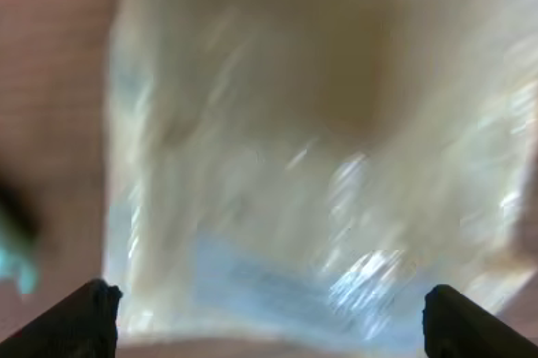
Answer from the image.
Input: how much do i slide the jaws over and up or down so they're lined up on the bag at 347,30
[inches]
Output: Right 0.8 in, up 1.8 in
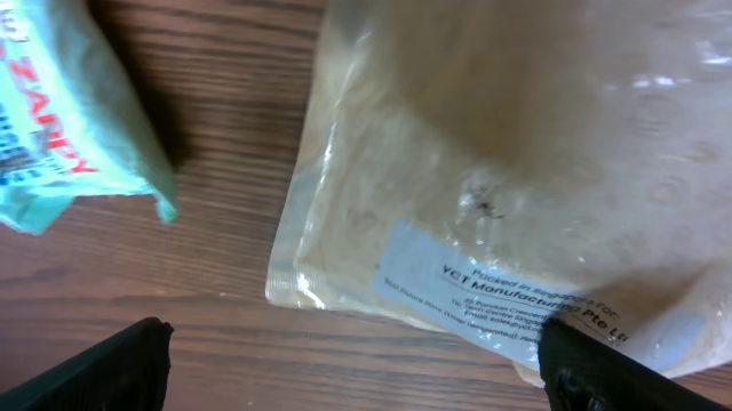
Input: how much do i slide the jaws over and up or down so they're lined up on the bag at 80,148
[inches]
Output: Left 2.9 in, up 1.7 in
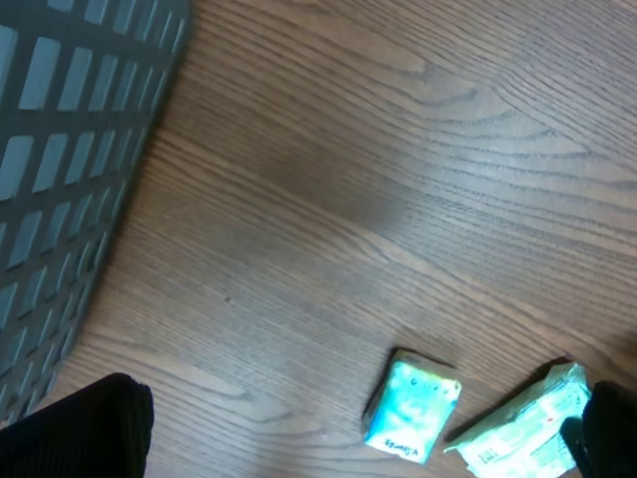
Input: how much do i slide the jaws over and up or down so they're lined up on the grey basket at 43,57
[inches]
Output: Left 4.4 in, up 2.3 in
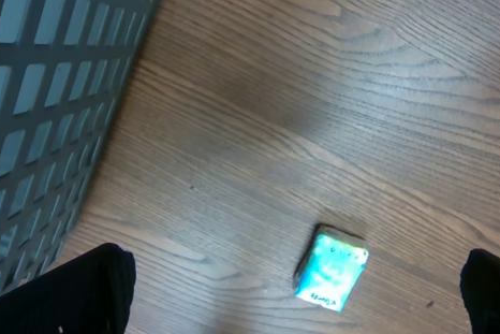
Input: how much do i slide the jaws over and up or down so they're lined up on the grey basket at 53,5
[inches]
Output: Left 4.4 in, up 2.3 in
